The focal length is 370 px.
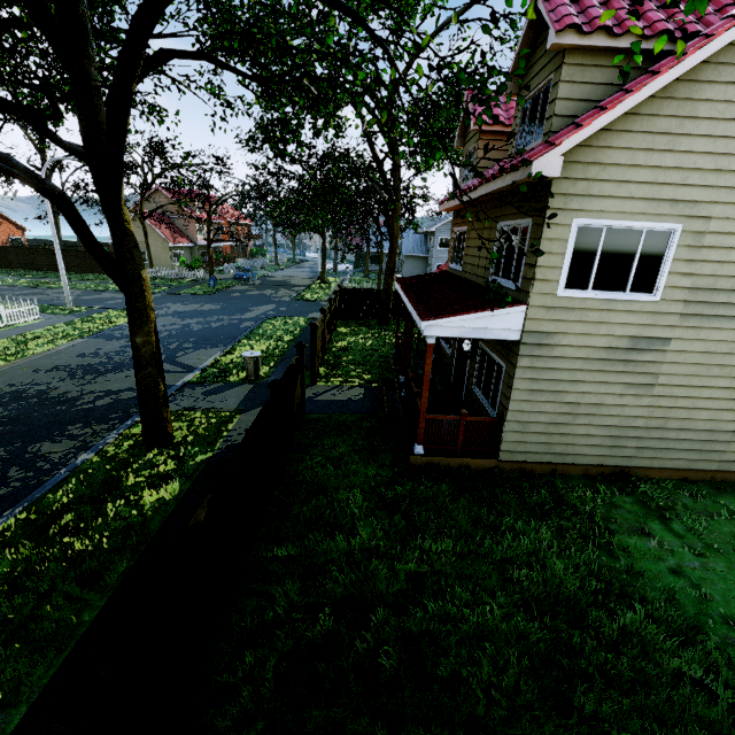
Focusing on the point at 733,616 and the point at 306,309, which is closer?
the point at 733,616

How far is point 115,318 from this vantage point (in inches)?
832

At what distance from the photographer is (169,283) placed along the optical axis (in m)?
35.5

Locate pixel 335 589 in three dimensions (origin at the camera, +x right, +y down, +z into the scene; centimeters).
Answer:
(-46, 327, 541)

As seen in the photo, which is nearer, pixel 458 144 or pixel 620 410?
pixel 620 410

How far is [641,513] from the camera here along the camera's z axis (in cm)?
730

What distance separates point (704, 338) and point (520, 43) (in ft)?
23.0

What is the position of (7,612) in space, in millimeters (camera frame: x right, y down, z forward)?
(-4891, 3331, 4992)

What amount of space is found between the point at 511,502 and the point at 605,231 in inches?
215

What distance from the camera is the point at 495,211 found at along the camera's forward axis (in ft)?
30.4

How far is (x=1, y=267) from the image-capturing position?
125ft

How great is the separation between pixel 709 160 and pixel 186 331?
2060 centimetres

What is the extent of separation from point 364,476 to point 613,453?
5.62 m

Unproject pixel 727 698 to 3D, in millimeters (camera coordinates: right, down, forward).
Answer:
(4229, 3892, 4316)

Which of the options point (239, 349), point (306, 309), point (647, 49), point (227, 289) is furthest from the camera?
point (227, 289)

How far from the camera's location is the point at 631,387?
25.4 feet

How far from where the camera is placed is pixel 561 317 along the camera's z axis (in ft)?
23.8

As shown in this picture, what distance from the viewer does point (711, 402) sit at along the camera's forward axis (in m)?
7.84

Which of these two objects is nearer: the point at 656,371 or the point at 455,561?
the point at 455,561

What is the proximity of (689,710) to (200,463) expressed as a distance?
28.8 ft

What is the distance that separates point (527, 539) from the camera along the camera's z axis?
635cm

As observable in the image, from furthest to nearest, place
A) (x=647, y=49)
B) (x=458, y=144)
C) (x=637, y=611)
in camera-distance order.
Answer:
(x=458, y=144) → (x=647, y=49) → (x=637, y=611)

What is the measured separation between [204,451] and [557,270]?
8698mm
